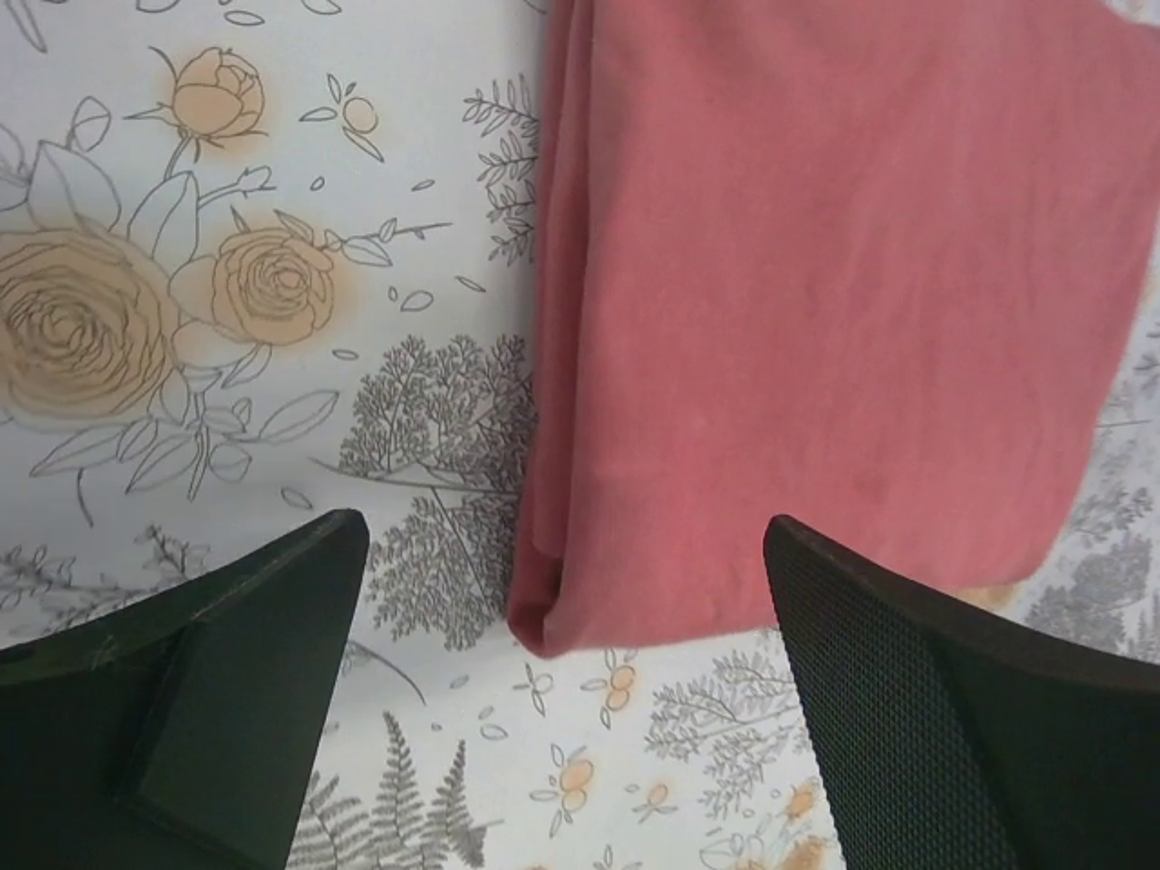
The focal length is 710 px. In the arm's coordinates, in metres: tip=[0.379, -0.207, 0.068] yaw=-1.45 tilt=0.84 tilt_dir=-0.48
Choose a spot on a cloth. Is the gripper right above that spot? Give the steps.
Cloth: at (847, 231)
Spot straight below the gripper: (458, 471)
Error right in the image ≈ 0.108 m
Error up in the image ≈ 0.066 m
Image right, in the arm's axes = (cos(yaw), sin(yaw)) = (cos(-1.45), sin(-1.45)) = (0.121, -0.993)
Image up, in the arm's axes = (-sin(yaw), cos(yaw)) = (0.993, 0.121)
Move = error right · image right + error up · image up = 0.108 · (0.121, -0.993) + 0.066 · (0.993, 0.121) = (0.079, -0.099) m
Target = tip + move = (0.379, -0.207) + (0.079, -0.099) = (0.458, -0.306) m
Distance to move = √(0.079² + (-0.099)²) = 0.127 m
Lined up (within 0.02 m)? 0.127 ≥ 0.02, so no
